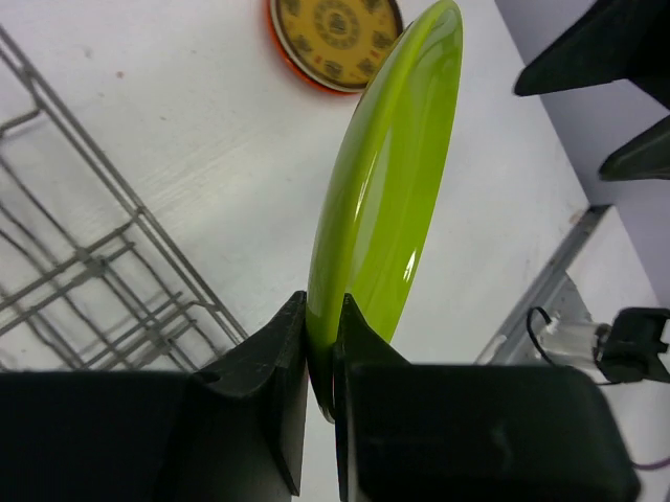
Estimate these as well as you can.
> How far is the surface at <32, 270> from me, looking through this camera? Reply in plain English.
Approximately 304 mm.
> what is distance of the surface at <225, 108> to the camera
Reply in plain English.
387 mm.
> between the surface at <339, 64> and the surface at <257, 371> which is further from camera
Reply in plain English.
It's the surface at <339, 64>.
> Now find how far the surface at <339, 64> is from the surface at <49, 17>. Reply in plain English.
Roughly 254 mm in a straight line.
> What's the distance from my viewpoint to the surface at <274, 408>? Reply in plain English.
That's 68 mm.
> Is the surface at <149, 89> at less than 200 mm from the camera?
no
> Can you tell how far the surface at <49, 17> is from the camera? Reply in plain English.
It's 319 mm away.
